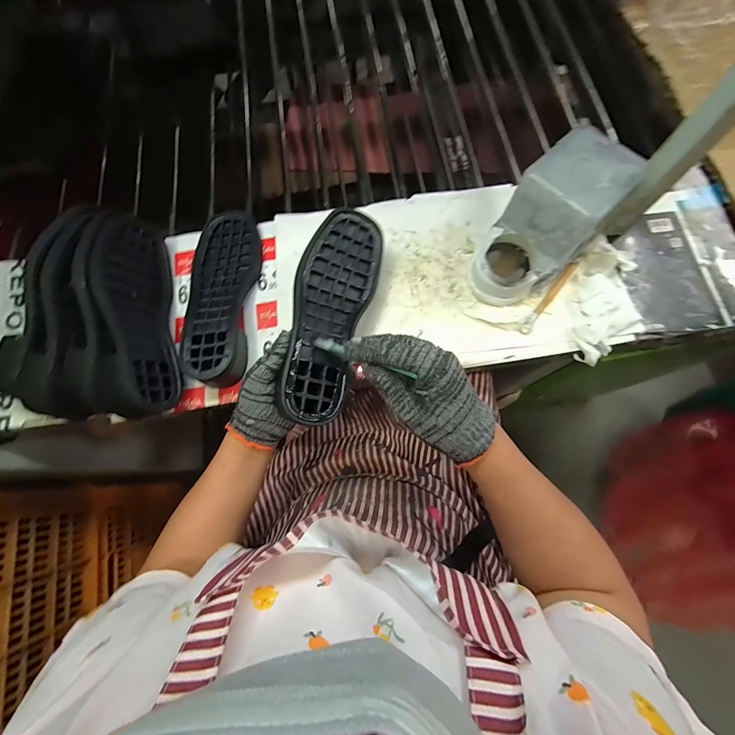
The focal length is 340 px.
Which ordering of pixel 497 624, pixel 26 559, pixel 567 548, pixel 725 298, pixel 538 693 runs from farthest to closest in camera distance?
pixel 26 559 > pixel 725 298 > pixel 567 548 > pixel 497 624 > pixel 538 693

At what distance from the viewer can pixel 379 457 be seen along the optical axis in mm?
510

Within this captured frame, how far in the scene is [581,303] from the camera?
0.451 metres

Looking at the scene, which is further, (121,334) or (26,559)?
(26,559)

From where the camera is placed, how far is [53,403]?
39.6cm

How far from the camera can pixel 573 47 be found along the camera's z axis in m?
0.654

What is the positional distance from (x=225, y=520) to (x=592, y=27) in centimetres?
101.7

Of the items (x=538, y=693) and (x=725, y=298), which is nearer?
(x=538, y=693)

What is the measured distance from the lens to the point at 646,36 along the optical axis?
0.604 meters

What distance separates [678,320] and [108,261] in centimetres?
72.6

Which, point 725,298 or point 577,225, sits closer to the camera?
point 577,225

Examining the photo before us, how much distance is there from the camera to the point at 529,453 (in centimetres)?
126.3

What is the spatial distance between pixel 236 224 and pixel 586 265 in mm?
503

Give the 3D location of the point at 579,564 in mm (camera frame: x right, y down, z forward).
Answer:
(180, 168, 291)

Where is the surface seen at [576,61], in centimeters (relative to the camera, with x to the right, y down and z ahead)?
(39.9, -58.5, 65.5)

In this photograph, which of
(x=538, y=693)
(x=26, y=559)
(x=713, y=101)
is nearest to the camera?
(x=538, y=693)

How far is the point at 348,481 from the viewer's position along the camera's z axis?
45.3 centimetres

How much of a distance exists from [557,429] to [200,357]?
118.3 cm

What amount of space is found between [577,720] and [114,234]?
1.965ft

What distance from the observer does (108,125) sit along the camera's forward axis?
636 millimetres

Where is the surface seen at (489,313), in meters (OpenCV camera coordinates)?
(0.162, -0.072, 0.456)

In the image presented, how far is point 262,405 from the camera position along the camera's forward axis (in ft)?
1.157

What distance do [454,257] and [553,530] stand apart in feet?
1.163
